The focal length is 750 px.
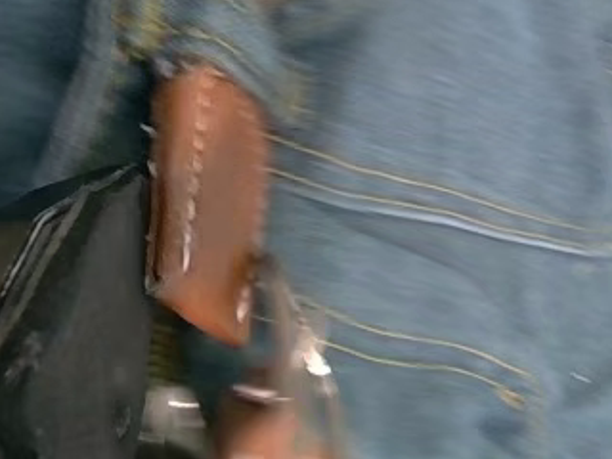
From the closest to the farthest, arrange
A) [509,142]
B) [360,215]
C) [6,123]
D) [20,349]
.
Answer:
[20,349], [6,123], [360,215], [509,142]

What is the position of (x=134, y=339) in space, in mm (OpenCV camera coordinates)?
(-19, 12, 88)

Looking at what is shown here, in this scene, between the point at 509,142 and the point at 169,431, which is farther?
the point at 509,142

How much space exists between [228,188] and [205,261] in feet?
0.033

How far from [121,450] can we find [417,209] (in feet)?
0.355

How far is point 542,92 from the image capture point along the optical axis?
0.742 ft

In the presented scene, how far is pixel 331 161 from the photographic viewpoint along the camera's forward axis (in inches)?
6.05

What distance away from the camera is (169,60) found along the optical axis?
0.330ft

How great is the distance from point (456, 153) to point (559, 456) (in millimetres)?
97

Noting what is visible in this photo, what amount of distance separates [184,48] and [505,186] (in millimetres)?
131

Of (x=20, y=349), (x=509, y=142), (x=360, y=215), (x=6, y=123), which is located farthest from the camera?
(x=509, y=142)

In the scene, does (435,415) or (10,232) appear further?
(435,415)

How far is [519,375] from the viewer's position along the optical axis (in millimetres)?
208

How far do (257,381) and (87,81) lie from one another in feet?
0.154

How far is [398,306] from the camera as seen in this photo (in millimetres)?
170

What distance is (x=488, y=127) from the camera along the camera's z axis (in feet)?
0.672

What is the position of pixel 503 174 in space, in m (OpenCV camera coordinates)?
(0.055, -0.015, 0.208)

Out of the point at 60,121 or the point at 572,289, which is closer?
the point at 60,121

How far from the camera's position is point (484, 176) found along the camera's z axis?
201 mm

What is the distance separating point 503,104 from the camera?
211 millimetres

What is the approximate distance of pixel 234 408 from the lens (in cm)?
10.4

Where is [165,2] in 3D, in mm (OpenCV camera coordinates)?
(-19, -31, 102)

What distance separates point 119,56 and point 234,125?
1.9cm
